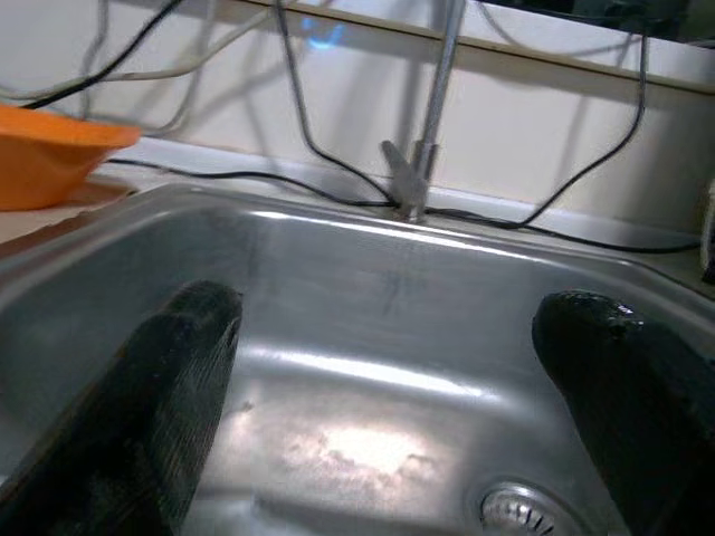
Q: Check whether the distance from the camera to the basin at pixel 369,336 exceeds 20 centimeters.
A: yes
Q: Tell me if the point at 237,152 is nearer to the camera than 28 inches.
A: yes
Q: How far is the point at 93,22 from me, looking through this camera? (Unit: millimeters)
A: I'd say 484 millimeters.
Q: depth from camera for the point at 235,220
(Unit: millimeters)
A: Around 433 millimeters.
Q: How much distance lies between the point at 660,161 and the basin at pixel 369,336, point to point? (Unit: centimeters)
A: It comes to 40.8 centimeters.
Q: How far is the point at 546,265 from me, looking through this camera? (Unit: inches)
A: Roughly 18.1 inches.
